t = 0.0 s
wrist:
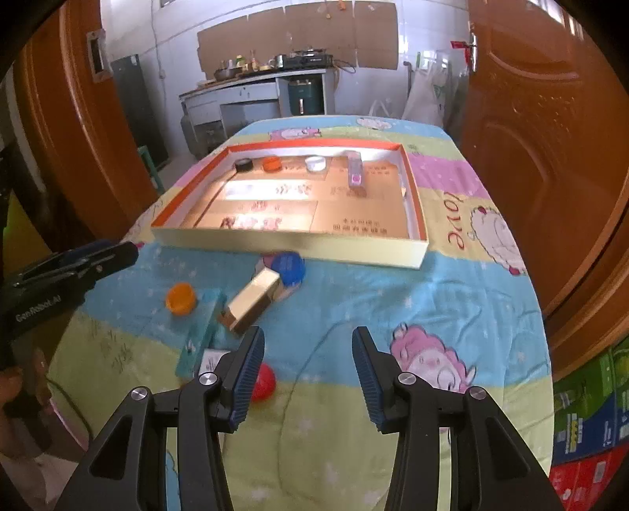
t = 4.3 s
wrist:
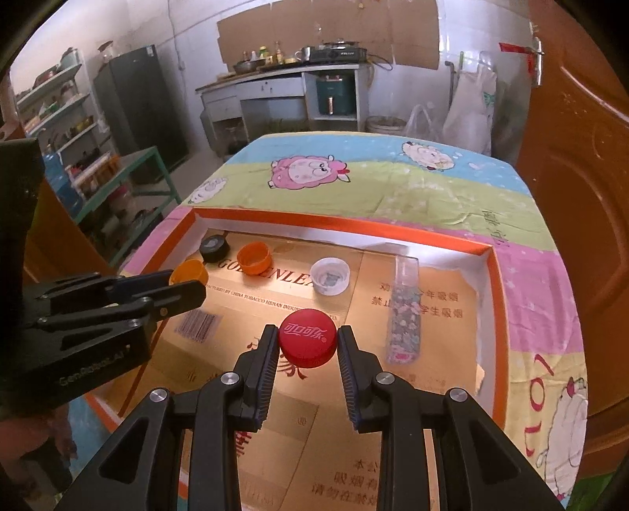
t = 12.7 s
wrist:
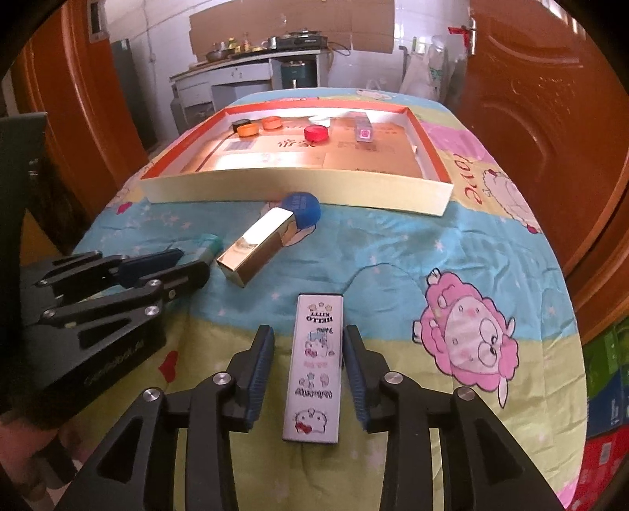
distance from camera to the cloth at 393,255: 15.7 centimeters
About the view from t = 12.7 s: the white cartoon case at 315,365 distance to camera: 10.8 centimeters
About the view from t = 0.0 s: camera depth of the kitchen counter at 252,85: 130.2 centimeters
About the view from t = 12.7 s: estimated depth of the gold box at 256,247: 14.8 centimeters
